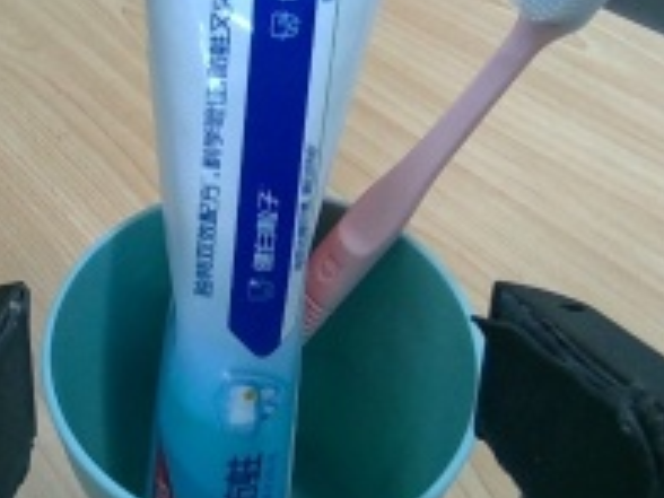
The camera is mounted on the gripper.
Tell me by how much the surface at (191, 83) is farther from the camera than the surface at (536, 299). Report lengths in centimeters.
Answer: About 3.0 cm
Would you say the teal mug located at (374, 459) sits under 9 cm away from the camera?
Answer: Nope
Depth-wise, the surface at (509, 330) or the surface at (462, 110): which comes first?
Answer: The surface at (509, 330)
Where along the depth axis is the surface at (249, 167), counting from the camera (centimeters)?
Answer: About 13.2 cm
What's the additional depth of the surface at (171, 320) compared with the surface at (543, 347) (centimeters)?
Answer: About 5.7 cm
